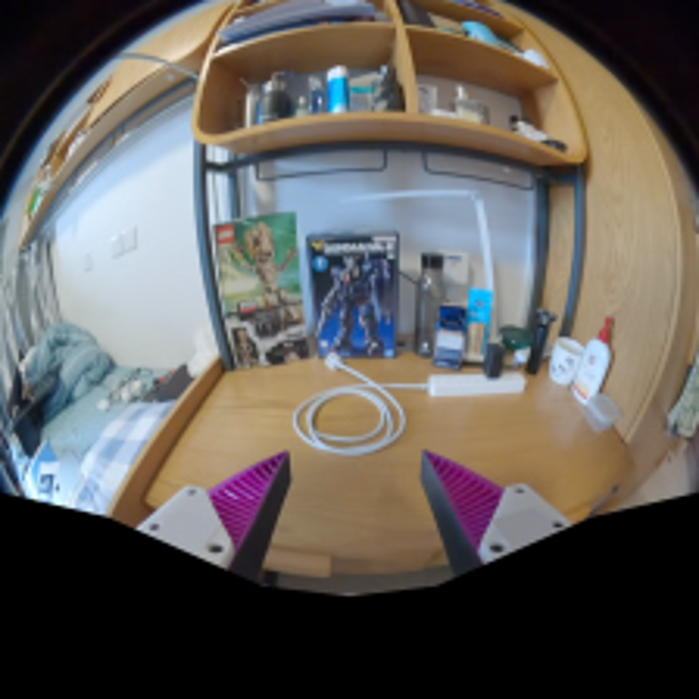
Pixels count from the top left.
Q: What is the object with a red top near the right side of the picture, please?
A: A white bottle
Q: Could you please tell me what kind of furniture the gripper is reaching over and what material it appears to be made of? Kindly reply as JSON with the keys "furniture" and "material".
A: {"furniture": "desk", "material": "wood"}
Q: How far from the camera would you say the point at column 313, row 475 is, in cm? Reply in plain English.
A: The point at column 313, row 475 is at a depth of 37.5 centimetres.
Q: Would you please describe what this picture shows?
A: A fisheye view shows a two-jawed gripper with purple inner pads over a wooden desk holding boxes, bottles and a coiled white cable, with shelves above and a bed to the left.
